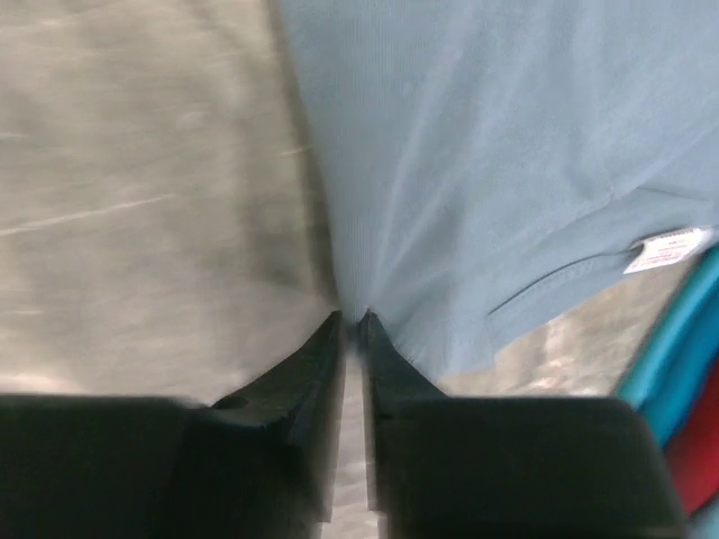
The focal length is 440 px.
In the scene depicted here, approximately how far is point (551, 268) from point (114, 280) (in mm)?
162

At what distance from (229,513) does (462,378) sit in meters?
0.17

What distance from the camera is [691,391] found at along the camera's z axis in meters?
0.23

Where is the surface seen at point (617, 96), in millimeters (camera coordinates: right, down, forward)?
(83, -57, 146)

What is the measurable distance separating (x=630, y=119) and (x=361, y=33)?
101 millimetres

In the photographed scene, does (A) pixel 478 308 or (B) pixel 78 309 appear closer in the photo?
(B) pixel 78 309

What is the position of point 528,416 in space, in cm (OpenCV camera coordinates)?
(1.2, 1.1, 3.3)

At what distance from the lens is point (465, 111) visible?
0.13m

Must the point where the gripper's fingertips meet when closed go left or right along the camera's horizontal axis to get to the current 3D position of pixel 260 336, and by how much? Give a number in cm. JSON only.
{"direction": "left", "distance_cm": 3.3}

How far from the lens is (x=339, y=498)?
0.777 feet

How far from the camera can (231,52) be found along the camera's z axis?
4.16 inches

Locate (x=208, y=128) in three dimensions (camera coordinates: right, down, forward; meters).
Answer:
(-0.041, -0.036, 0.114)

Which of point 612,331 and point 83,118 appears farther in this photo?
point 612,331

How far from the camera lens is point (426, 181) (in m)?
0.14

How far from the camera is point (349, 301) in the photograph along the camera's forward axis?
0.16 metres

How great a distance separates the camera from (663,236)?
0.19m

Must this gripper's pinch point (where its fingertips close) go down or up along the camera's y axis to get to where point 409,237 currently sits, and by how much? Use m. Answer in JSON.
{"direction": "up", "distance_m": 0.029}

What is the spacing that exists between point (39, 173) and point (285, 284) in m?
0.07

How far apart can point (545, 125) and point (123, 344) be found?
0.509ft

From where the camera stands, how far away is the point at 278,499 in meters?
0.06

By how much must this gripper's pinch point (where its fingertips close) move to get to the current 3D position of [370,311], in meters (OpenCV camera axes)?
(0.006, -0.002, 0.015)

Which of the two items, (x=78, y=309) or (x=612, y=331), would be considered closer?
(x=78, y=309)

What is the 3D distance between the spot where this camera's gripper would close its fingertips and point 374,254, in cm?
2.4

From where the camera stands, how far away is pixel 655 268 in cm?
21.1

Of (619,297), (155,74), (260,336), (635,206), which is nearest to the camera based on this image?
(155,74)

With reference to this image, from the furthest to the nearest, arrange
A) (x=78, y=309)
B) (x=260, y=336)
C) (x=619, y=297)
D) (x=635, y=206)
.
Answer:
(x=619, y=297) → (x=635, y=206) → (x=260, y=336) → (x=78, y=309)
